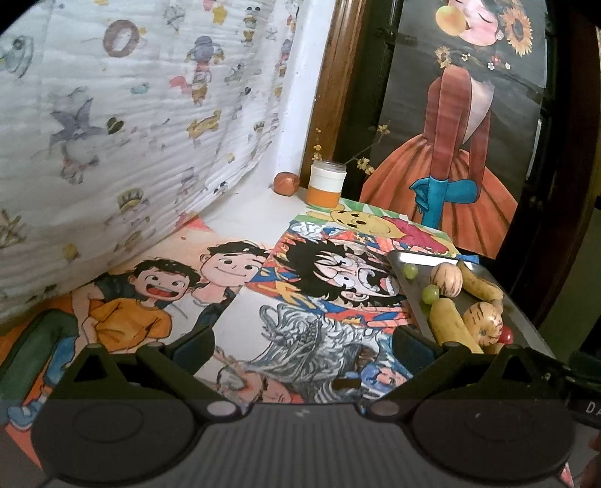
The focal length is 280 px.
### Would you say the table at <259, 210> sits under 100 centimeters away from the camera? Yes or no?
yes

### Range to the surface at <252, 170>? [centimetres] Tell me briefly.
It's 58.7 centimeters away.

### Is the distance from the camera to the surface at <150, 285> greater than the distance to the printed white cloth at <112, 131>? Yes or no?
yes

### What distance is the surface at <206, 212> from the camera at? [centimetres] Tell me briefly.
Close to 45.1 centimeters.

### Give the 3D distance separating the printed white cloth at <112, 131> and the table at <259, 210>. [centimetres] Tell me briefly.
It comes to 38.8 centimeters.

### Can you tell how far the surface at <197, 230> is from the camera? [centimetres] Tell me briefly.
About 39.2 centimeters from the camera.

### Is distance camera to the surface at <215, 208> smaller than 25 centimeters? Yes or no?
no

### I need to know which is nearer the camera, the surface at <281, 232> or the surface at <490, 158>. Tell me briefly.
That's the surface at <281, 232>.

